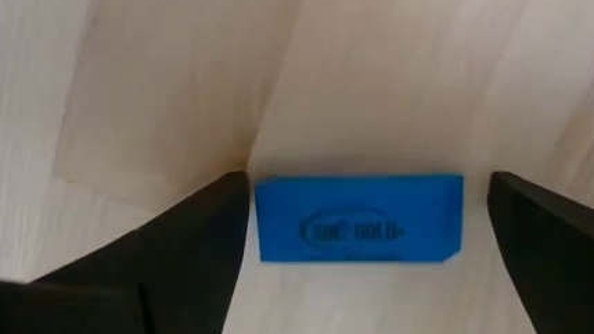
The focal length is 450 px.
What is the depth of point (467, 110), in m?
0.116
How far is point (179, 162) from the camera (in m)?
0.124
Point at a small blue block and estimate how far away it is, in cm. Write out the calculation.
Location: (331, 219)
Edge pixels: (258, 218), (461, 218)
Size in pixels = 461 − 258 = 203 px
Real size ≈ 4.9 cm
Distance = focal length × real size / size in pixels = 450 × 4.9 / 203 = 10.9 cm
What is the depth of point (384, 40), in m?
0.113
